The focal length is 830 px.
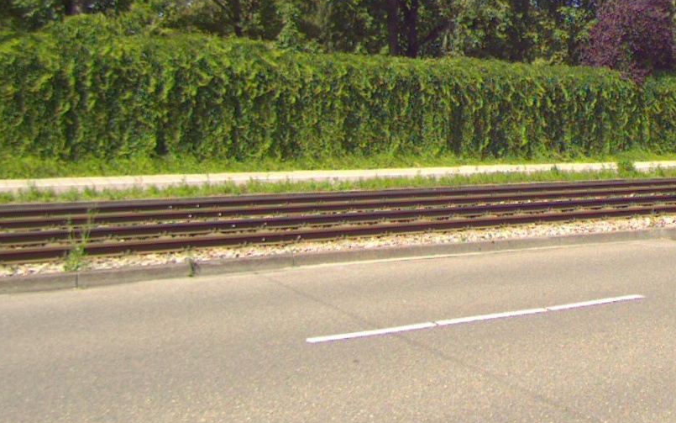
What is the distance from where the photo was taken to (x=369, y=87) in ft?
73.2

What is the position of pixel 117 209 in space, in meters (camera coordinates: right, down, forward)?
(-3.11, -0.06, 12.98)

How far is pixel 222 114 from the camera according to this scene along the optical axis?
20909 mm

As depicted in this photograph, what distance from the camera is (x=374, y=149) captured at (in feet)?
73.1

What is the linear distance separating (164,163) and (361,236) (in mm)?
11192

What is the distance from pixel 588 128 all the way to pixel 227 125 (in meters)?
11.3

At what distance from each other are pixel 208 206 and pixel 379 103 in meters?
9.85

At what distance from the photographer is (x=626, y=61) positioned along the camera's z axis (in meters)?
25.7

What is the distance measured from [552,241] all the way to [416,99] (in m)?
13.7

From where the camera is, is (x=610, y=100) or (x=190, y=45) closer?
(x=190, y=45)

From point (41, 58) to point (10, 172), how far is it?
8.86ft

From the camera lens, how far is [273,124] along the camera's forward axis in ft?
70.3

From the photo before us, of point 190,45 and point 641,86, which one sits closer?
point 190,45

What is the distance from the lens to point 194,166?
19.8 m

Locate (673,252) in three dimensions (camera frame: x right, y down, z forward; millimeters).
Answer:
(3653, 471, 8700)

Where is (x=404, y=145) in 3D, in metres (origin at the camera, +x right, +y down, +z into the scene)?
(1.82, -1.73, 22.73)

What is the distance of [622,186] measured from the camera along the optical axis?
53.8 feet

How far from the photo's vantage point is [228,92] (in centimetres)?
2096

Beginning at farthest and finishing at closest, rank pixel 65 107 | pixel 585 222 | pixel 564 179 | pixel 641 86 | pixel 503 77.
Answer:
pixel 641 86 > pixel 503 77 > pixel 65 107 > pixel 564 179 > pixel 585 222

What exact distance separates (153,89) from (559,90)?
38.7 ft

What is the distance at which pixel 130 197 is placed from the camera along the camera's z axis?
1446 cm

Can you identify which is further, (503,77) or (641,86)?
(641,86)

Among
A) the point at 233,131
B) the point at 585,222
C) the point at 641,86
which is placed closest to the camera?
the point at 585,222
